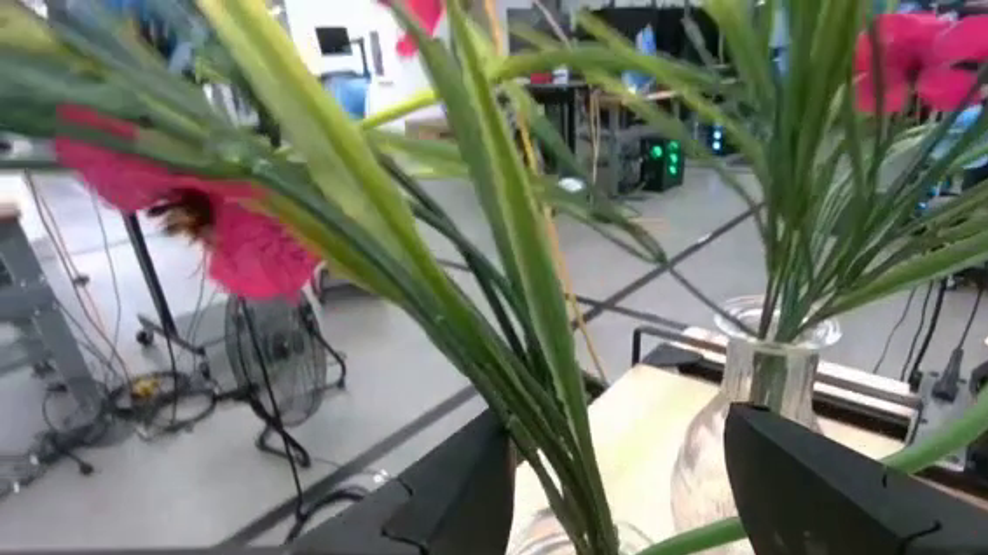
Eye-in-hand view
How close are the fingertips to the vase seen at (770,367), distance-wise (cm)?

13.8

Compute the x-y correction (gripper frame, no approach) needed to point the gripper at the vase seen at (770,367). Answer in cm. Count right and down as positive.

7.3, 4.0

